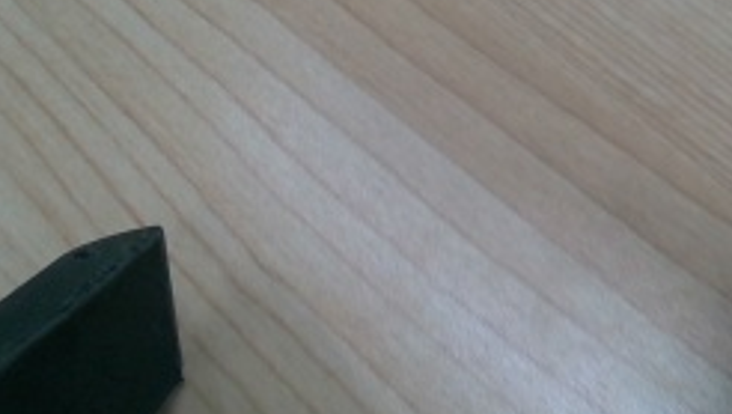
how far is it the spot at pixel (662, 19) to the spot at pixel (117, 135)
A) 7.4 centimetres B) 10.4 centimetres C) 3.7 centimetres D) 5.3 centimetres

B

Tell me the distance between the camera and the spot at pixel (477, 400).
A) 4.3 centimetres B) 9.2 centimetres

B

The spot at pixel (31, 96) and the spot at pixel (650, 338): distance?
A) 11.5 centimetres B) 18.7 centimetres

A

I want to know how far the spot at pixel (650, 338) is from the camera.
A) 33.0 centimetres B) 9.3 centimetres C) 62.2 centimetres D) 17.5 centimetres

B

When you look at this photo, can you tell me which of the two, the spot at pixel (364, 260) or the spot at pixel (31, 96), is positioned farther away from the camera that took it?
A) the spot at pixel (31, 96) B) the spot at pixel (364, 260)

A

